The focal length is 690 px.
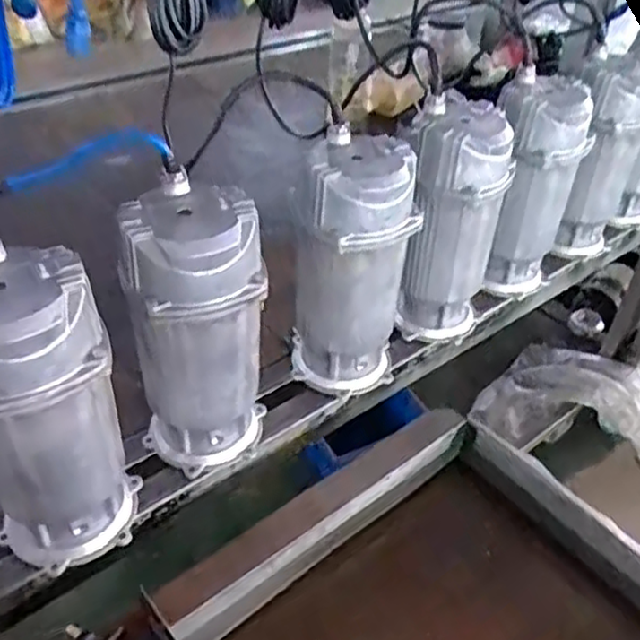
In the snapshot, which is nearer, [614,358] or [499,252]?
[499,252]

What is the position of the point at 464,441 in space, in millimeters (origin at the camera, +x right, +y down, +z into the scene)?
(181, 152, 861)

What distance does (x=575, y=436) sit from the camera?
6.235 ft

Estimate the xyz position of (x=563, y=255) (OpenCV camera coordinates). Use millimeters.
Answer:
(394, -104, 1113)

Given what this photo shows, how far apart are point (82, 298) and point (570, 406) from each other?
148.2cm

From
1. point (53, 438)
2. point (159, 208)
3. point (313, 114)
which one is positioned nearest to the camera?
point (53, 438)

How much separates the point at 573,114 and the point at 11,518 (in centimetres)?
78.7

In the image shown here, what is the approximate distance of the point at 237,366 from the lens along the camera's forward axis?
676mm

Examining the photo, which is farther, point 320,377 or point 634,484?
point 634,484

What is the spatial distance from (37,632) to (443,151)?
0.663 m

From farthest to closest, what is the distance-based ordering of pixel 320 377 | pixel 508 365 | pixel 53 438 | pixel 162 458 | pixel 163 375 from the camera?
pixel 508 365
pixel 320 377
pixel 162 458
pixel 163 375
pixel 53 438

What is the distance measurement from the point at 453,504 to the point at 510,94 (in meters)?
0.544

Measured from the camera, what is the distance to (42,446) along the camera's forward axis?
0.569m

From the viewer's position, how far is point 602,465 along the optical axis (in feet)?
5.968

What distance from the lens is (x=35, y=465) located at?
59.2 cm

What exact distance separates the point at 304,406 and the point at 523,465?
272 millimetres

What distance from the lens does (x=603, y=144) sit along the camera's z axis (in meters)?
1.001

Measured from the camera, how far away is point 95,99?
1.601m

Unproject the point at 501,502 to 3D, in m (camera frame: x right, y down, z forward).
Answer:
(0.214, 0.215, 0.810)

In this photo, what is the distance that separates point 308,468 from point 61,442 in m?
0.380

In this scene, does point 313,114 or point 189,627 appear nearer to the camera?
point 189,627

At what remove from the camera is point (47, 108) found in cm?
156.4

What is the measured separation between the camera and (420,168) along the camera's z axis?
2.634ft
